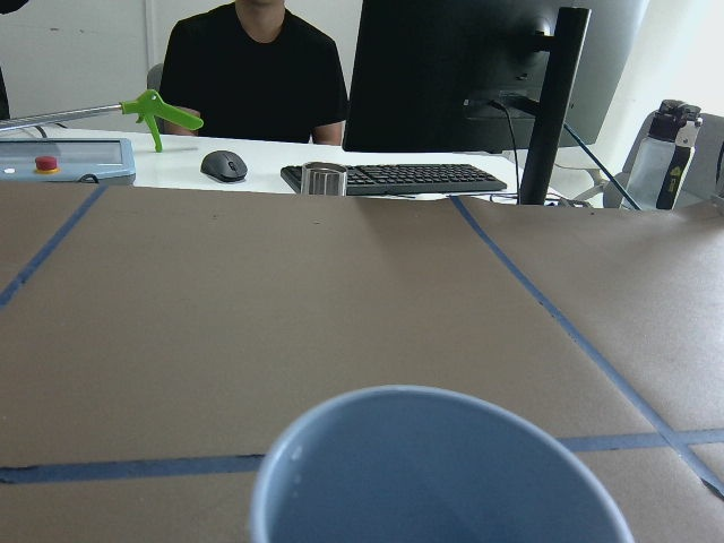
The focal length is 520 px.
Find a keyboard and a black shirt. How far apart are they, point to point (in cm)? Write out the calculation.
Keyboard: at (378, 180), depth ~ 98.7 cm
Black shirt: at (273, 91), depth ~ 138.2 cm
Gap across the image ~ 40.4 cm
Depth gap = 138.2 - 98.7 = 39.5 cm
Straight-line distance = sqrt(gap across the image**2 + depth gap**2) = sqrt(40.4**2 + 39.5**2) = 56.5 cm
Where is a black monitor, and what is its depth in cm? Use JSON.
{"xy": [436, 61], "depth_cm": 66.6}
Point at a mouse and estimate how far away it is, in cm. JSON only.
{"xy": [224, 166], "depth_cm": 95.4}
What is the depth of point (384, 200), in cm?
62.0
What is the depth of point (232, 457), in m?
0.250
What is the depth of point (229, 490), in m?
0.233
